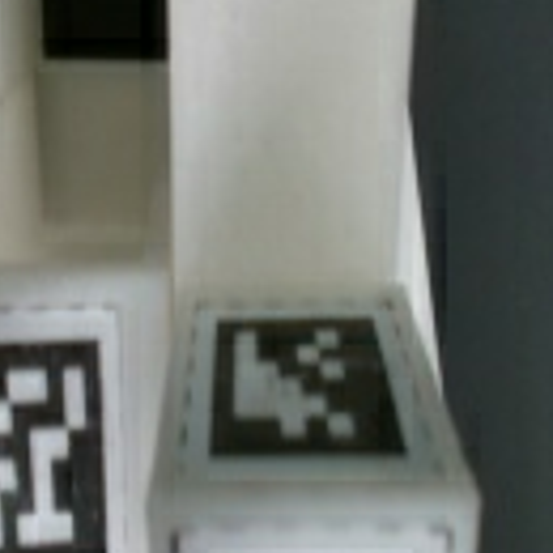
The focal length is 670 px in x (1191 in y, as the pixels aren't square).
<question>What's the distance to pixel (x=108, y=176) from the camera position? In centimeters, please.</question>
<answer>I'd estimate 18.4 centimeters.</answer>
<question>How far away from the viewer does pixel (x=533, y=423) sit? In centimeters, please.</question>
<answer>Approximately 21.9 centimeters.</answer>
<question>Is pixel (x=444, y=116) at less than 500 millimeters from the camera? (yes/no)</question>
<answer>Yes</answer>
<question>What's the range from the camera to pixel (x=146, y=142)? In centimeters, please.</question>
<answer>18.4 centimeters or so.</answer>
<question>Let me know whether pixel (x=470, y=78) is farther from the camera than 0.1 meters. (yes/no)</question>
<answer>Yes</answer>
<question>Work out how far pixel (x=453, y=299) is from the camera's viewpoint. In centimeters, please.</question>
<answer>20.7 centimeters from the camera.</answer>
